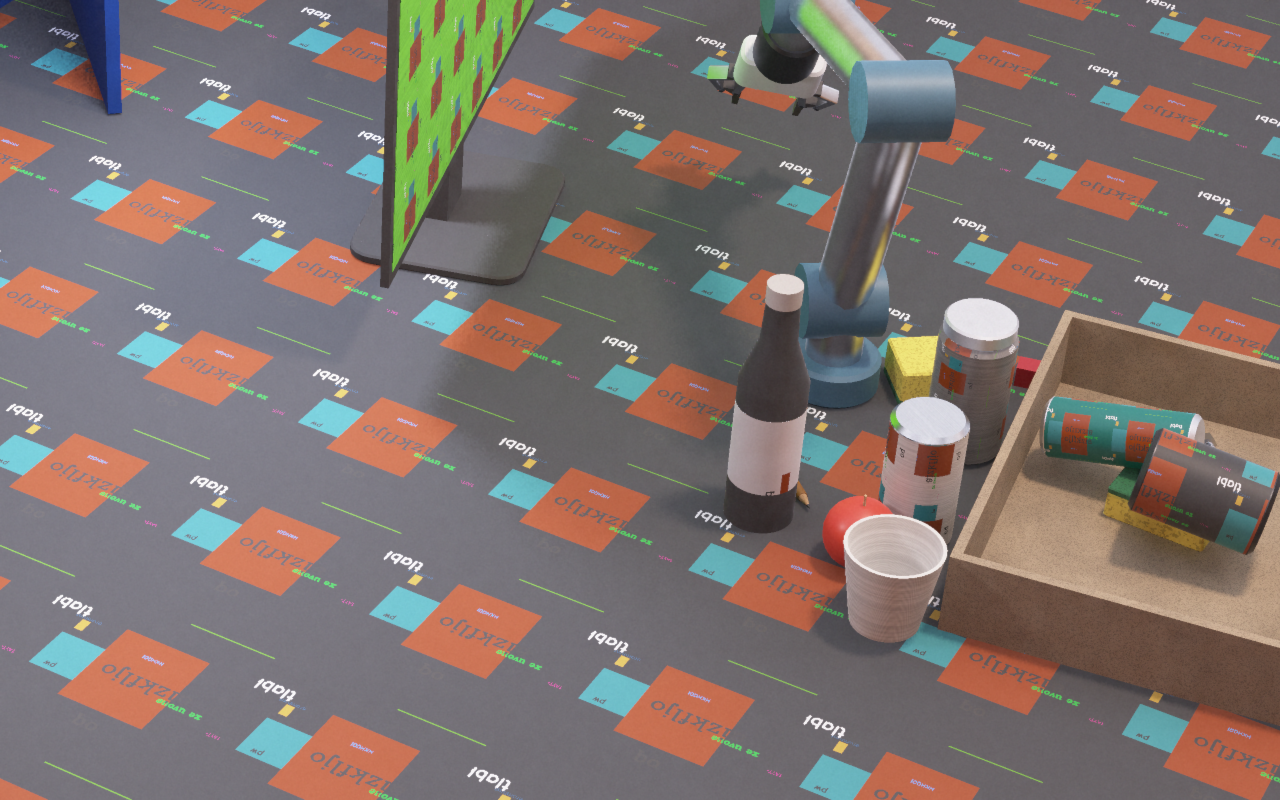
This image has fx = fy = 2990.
- estimated depth of the monitor at x=431, y=159 (feet): 8.9
- estimated depth of the cup at x=891, y=574 (feet): 8.0
- estimated depth of the can at x=1109, y=430 (feet): 8.4
- estimated depth of the bottle at x=769, y=417 (feet): 8.0
- estimated depth of pixel x=326, y=390 (feet): 8.7
- estimated depth of pixel x=1242, y=580 (feet): 8.2
- distance camera to pixel x=56, y=214 (feet): 9.4
- farther of pixel x=801, y=165 and pixel x=993, y=626: pixel x=801, y=165
